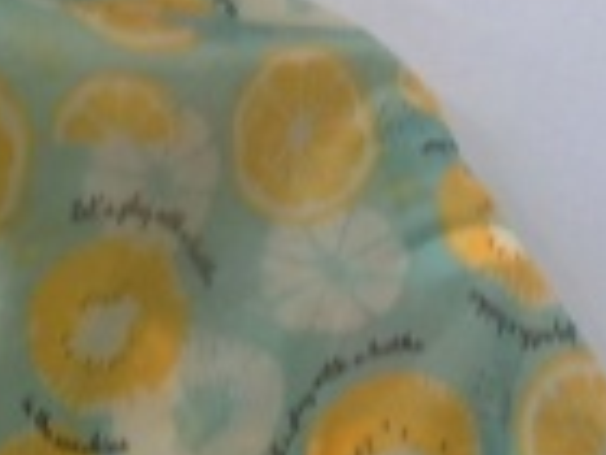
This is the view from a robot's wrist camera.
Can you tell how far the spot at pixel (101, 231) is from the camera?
~241 millimeters.
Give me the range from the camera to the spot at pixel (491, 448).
~244 millimeters.
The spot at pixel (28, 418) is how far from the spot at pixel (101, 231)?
~51 millimeters.
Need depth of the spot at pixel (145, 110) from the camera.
~238 millimeters.
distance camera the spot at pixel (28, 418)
~239 millimeters.
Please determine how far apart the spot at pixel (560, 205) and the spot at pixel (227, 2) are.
~127 millimeters.
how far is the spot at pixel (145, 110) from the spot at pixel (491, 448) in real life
~119 millimeters.
